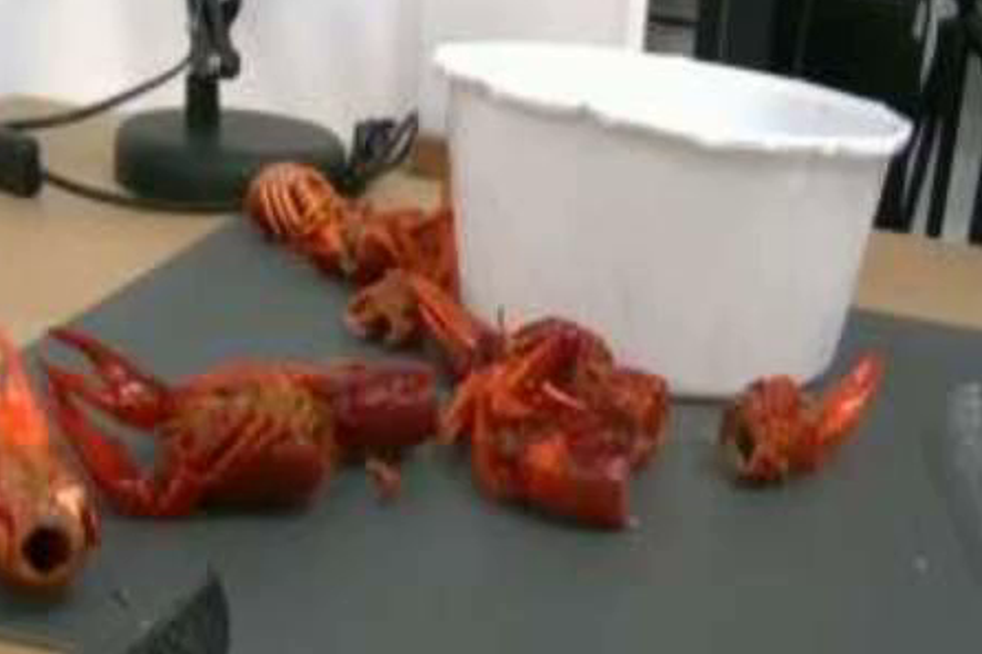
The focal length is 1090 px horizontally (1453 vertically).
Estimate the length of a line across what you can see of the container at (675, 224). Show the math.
True size ≈ 18.0 cm
Opposite edges: (451, 180), (859, 261)
Size in the image = √((859 - 451)² + (261 - 180)²) = 416 px
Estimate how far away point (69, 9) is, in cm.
82.8
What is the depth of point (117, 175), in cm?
65.1
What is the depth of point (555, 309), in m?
0.45
